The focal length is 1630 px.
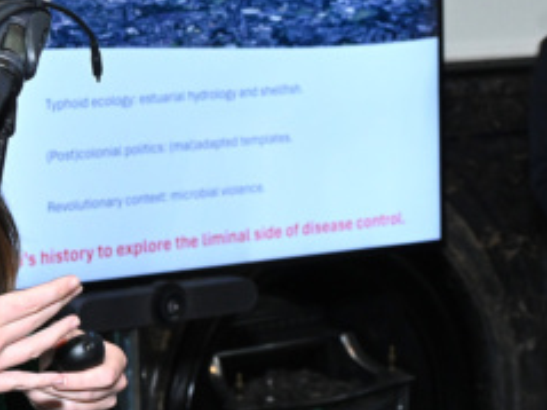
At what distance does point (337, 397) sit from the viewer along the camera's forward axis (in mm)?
4092

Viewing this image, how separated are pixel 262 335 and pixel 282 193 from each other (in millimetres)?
860

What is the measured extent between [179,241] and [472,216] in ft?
4.43

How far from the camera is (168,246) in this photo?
3246 millimetres

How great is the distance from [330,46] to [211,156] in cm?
38

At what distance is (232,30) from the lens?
3.31m

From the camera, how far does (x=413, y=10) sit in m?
3.64

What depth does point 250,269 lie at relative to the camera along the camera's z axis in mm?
3407

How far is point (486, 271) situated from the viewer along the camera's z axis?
4.44 m

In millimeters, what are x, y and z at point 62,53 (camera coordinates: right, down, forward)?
(-399, -287, 3068)

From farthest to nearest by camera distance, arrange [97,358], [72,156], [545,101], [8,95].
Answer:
[545,101]
[72,156]
[97,358]
[8,95]

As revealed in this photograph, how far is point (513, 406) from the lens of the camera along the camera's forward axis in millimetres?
4515

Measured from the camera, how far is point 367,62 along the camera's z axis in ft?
11.6

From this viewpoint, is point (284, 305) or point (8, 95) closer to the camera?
point (8, 95)

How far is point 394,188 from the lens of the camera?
3641mm

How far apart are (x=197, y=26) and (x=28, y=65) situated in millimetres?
2054

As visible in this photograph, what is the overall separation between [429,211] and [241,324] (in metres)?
0.68

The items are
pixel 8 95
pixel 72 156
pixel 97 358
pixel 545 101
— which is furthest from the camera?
pixel 545 101

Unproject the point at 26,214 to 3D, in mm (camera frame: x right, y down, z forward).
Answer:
(-464, 18, 3043)

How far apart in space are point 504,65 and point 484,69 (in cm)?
7

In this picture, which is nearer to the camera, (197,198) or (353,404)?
(197,198)

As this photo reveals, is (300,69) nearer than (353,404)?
Yes

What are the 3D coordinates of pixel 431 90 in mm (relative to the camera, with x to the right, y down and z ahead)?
(353, -257, 3679)
